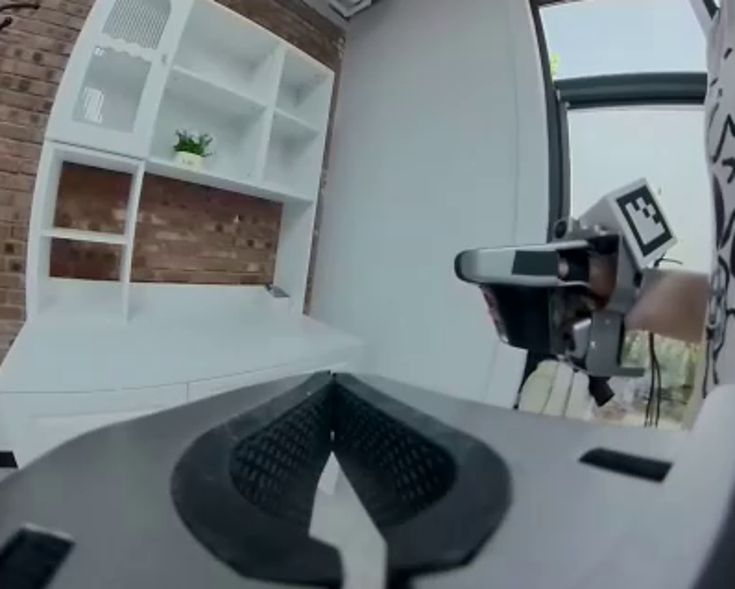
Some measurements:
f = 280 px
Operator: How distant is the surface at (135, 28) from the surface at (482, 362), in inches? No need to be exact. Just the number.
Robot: 66
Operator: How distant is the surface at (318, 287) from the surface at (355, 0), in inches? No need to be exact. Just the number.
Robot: 68
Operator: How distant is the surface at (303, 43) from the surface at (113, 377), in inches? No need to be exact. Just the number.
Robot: 72
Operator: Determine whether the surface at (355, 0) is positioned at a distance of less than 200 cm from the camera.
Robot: Yes.
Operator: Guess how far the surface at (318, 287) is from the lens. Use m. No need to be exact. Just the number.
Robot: 1.61
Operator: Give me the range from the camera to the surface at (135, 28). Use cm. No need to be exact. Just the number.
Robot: 41
